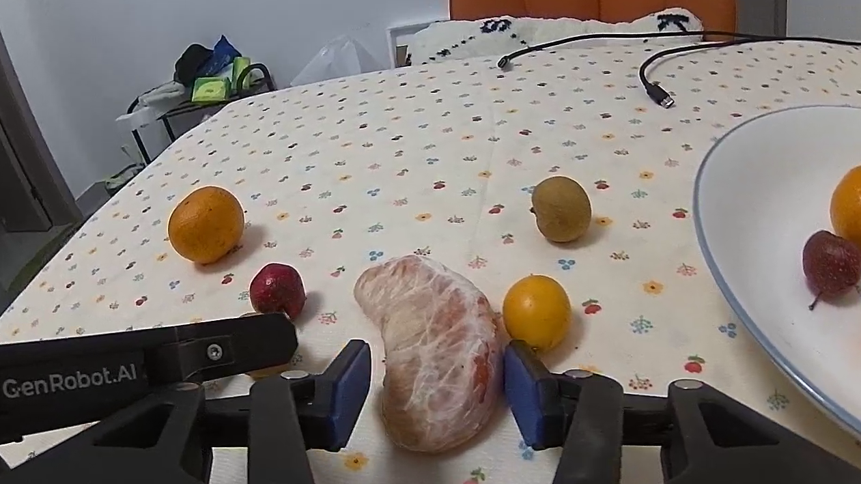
object width the kiwi (millimetres):
24
